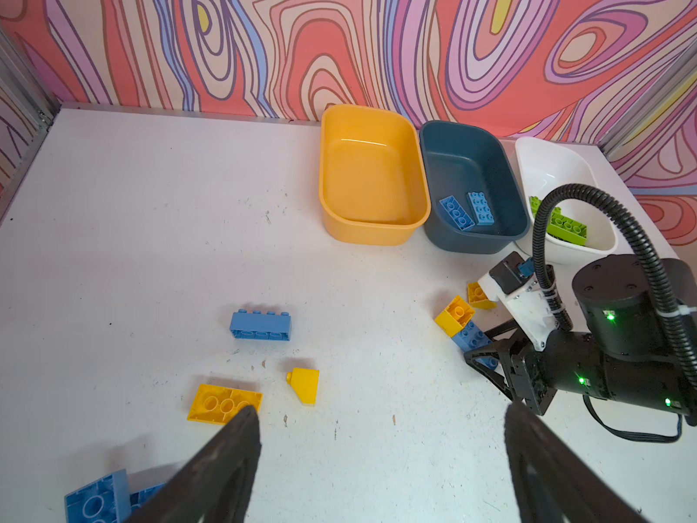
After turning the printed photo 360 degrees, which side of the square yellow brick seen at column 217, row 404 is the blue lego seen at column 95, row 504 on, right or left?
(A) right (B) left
B
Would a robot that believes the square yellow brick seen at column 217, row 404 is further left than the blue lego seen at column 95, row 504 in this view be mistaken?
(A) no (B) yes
B
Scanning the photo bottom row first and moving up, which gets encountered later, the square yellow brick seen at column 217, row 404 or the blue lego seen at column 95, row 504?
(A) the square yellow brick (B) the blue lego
A
